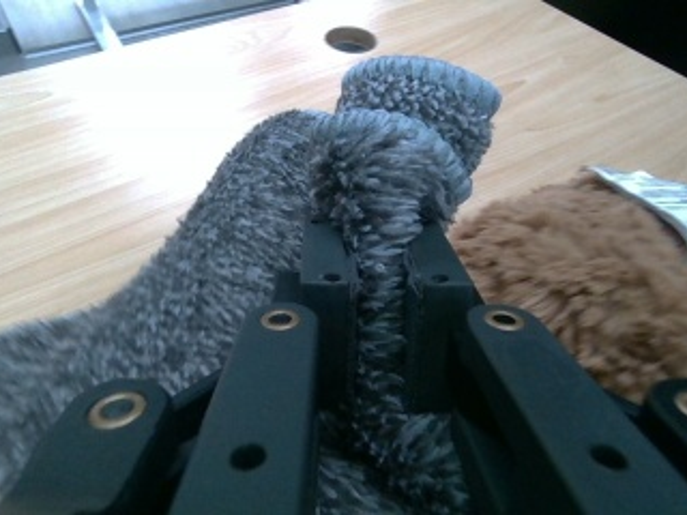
Input: Could you check if the surface at (424,451) is closer to the camera than 100mm? Return JSON.
Output: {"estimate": true}
Input: How far is it from the surface at (308,28) over to the surface at (325,245)? Answer in mm. Return JSON.
Output: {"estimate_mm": 414}
Input: What's the 3D distance the surface at (220,31) to the surface at (424,451)? Answer in mm. Return JSON.
Output: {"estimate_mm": 444}
Input: Please report the distance between the lens and the surface at (153,228). Answer in mm. Return JSON.
Output: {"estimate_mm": 281}
Input: Estimate the camera's range to the surface at (325,245). Answer in mm. Return JSON.
Output: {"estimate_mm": 97}
Input: Camera-to-surface at (308,28) range? Answer in mm. Return JSON.
Output: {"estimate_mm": 448}
Input: how far away is the surface at (462,303) from the camera in this shot
Answer in mm. Return JSON.
Output: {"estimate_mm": 84}
